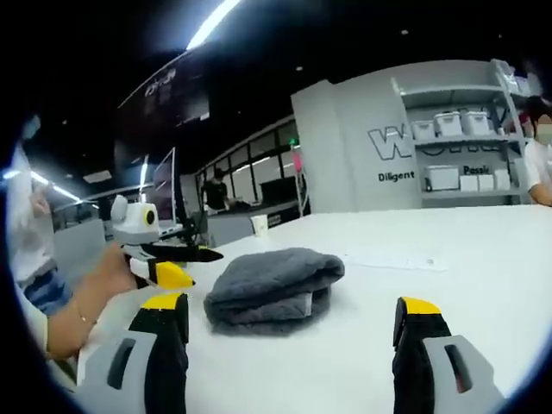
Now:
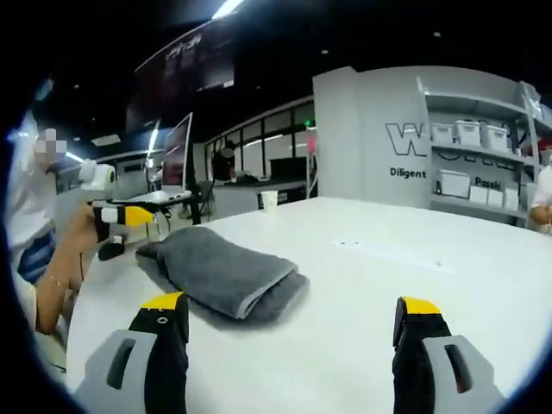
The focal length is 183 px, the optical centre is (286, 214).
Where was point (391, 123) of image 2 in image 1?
[373, 130]
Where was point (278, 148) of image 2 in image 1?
[266, 171]
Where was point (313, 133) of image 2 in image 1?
[298, 151]
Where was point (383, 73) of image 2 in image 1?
[358, 81]
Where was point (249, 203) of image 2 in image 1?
[244, 229]
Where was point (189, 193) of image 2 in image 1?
[180, 226]
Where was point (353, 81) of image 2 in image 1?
[330, 94]
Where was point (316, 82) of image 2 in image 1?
[295, 100]
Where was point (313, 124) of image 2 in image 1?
[297, 142]
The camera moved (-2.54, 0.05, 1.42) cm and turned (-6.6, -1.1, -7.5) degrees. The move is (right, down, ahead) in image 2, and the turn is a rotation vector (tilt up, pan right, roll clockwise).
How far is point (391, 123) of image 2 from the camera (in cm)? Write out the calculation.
Same point in image 1: (373, 130)
Lens distortion: too large to triangulate
Depth ~ 199.9 cm
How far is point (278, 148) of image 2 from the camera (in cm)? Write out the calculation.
Same point in image 1: (266, 171)
Lens distortion: small
With the camera's turn undone = (266, 171) rotated by (6.6, 1.1, 7.5) degrees = (276, 146)
Shift in x = 276 - 278 = -2 px, too small to triangulate
Depth ~ 402.7 cm
